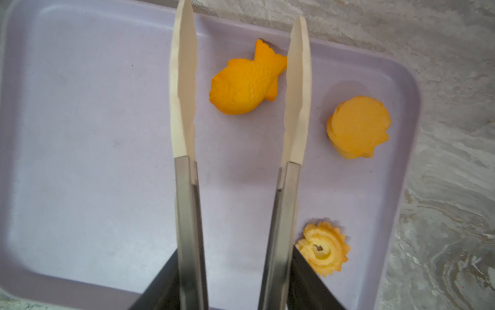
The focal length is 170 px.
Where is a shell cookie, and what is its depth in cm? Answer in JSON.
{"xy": [359, 126], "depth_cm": 12.3}
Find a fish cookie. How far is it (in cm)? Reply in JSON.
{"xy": [245, 85], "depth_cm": 12.0}
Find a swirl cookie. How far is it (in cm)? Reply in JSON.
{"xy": [324, 250], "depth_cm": 14.0}
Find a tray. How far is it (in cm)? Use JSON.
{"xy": [80, 134], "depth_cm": 13.8}
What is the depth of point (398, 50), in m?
0.136
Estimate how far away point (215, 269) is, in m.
0.145
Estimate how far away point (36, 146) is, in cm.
13.8
